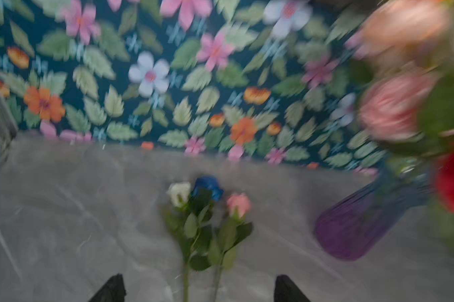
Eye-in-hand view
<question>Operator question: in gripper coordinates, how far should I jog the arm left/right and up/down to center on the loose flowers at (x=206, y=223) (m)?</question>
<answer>0.015 m to the right; 0.240 m down</answer>
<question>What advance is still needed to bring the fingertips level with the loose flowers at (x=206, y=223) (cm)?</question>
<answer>Roughly 31.5 cm</answer>
